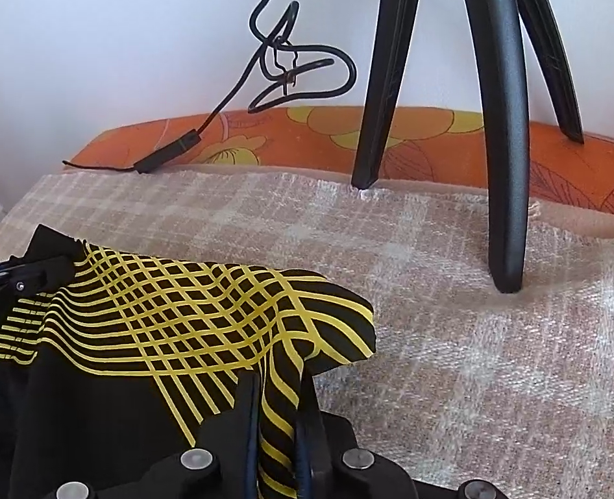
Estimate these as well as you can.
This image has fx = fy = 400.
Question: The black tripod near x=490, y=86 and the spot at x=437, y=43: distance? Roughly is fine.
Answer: approximately 13 centimeters

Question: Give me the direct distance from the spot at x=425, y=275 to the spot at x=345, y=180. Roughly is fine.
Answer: approximately 8 centimeters

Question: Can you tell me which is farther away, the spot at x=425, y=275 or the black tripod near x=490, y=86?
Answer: the spot at x=425, y=275

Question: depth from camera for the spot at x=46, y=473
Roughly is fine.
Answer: approximately 13 centimeters

